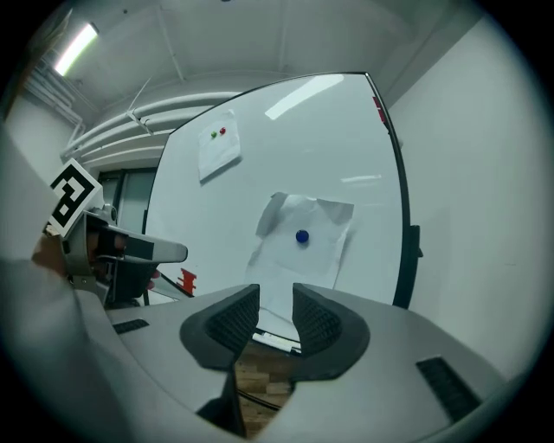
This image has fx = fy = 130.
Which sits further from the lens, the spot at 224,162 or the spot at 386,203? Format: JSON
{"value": "spot at 224,162"}
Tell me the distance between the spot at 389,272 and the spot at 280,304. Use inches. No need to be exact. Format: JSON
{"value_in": 10}
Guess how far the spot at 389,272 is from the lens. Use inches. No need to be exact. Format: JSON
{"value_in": 9}
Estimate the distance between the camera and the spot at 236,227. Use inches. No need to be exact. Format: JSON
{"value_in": 14}
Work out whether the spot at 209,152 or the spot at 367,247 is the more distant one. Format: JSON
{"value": "spot at 209,152"}
